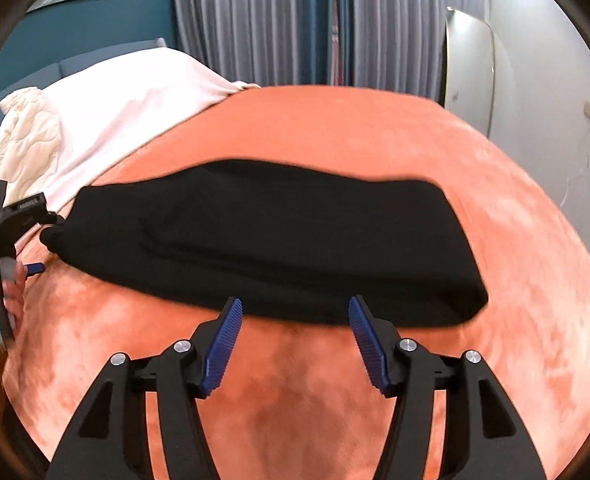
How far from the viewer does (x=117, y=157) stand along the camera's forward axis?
50.1 centimetres

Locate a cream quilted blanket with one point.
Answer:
(25, 143)

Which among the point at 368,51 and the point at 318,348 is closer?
the point at 318,348

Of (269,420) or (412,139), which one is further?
(412,139)

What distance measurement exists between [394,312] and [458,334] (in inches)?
2.40

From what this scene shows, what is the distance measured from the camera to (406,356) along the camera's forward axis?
0.225ft

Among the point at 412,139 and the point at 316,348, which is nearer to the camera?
the point at 316,348

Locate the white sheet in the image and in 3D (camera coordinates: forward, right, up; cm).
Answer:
(136, 105), at (54.3, -51.6, 43.9)

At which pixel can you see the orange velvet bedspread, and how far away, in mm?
(372,124), 532 mm

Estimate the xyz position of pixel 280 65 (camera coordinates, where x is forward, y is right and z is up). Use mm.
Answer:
(1579, -126, 1471)

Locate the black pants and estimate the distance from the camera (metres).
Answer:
[273, 243], 0.211 metres

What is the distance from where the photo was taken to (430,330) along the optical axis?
150mm

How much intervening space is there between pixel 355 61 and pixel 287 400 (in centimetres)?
202.9

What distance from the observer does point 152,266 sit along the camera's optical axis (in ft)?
0.667

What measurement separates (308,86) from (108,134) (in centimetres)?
112.5

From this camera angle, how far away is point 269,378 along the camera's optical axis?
135 millimetres

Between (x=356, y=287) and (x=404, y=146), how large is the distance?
1.227ft

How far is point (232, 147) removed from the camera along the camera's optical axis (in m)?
0.443

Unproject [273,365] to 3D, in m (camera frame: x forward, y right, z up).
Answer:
(0.143, -0.014, -0.084)

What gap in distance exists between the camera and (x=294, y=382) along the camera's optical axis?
13.3 centimetres

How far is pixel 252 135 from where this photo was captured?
49.2cm
